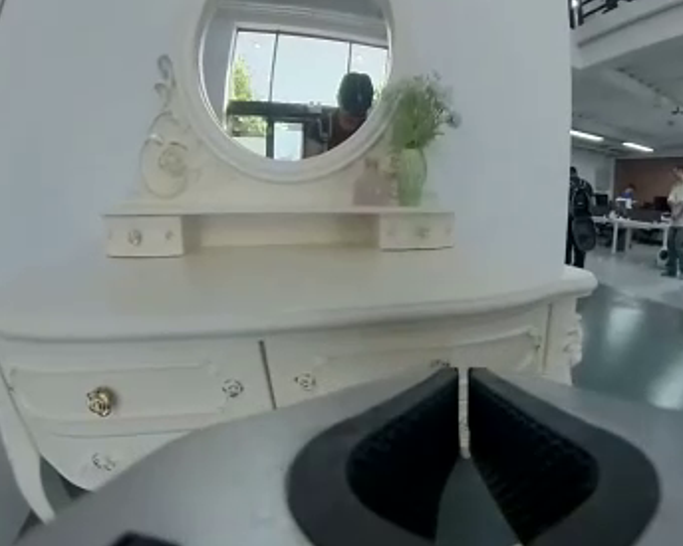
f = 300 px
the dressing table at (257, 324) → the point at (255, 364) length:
6.4 cm
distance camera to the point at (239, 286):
42.3 cm
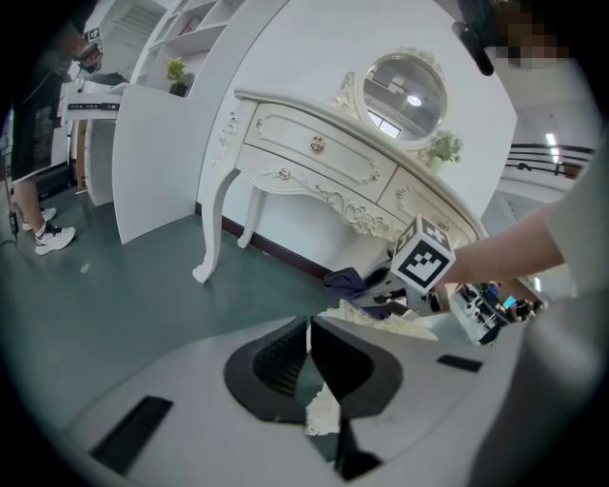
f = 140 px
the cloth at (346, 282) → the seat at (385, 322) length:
13.5 cm
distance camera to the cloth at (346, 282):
26.2 cm
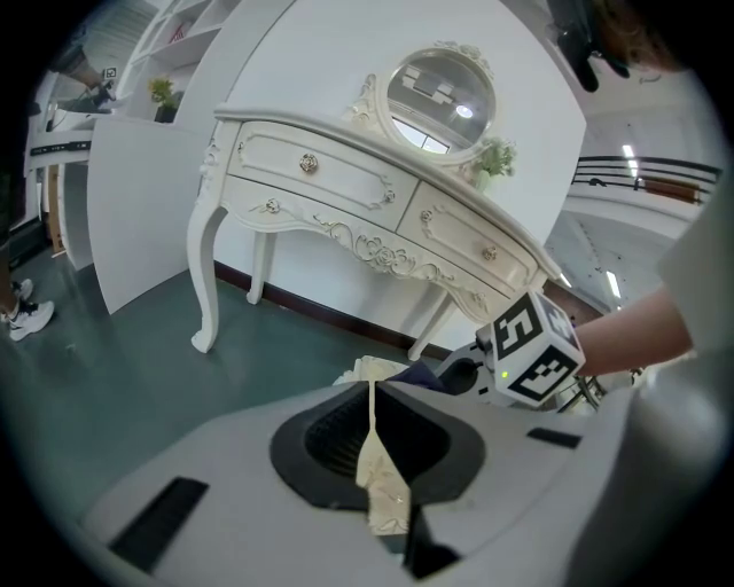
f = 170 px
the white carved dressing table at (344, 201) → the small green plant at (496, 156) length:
66.7 cm
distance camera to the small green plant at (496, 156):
46.9 cm
